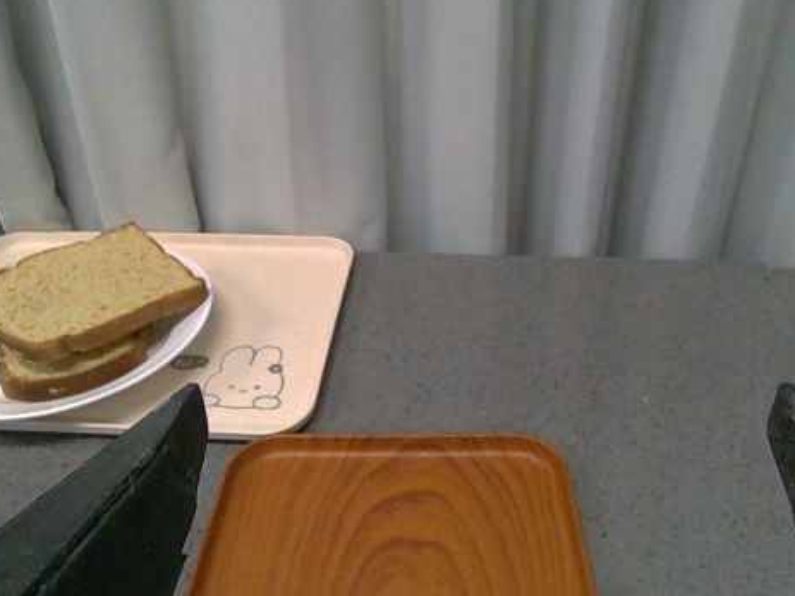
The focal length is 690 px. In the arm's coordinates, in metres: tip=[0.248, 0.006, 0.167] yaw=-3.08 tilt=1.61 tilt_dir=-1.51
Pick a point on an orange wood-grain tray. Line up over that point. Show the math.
Orange wood-grain tray: at (370, 543)
Going straight down, the gripper lands: below the image
Error right in the image: about -0.044 m
Error up in the image: about 0.192 m
Image right, in the arm's axes = (cos(yaw), sin(yaw)) = (cos(-3.08), sin(-3.08)) = (-0.998, -0.062)
Image up, in the arm's axes = (-sin(yaw), cos(yaw)) = (0.062, -0.998)
Move = error right * image right + error up * image up = -0.044 * (-0.998, -0.062) + 0.192 * (0.062, -0.998) = (0.056, -0.189) m
Target = tip + move = (0.248, 0.006) + (0.056, -0.189) = (0.304, -0.183) m
Distance to move = sqrt(0.056^2 + (-0.189)^2) = 0.197 m
Lined up to begin with (within 0.02 m)? 0.197 >= 0.02, so no
